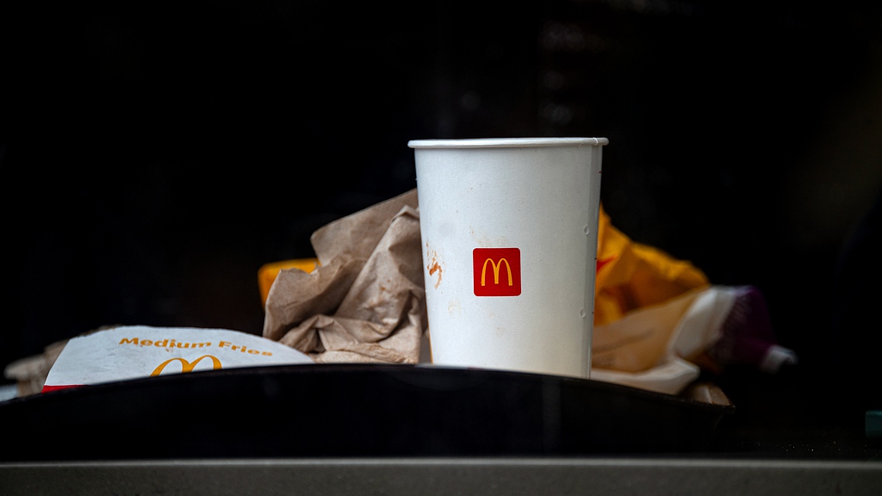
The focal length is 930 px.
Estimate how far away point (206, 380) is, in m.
0.356
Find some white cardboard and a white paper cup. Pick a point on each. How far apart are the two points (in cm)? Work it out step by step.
White cardboard: at (160, 355), depth ≈ 41.7 cm
White paper cup: at (510, 251), depth ≈ 39.6 cm
Difference across the image ≈ 16.2 cm
Depth difference = 41.7 - 39.6 = 2.1 cm
Distance = √(difference across the image² + depth difference²) = √(16.2² + 2.1²) = 16.3 cm
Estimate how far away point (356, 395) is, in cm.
35.7
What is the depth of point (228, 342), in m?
0.428
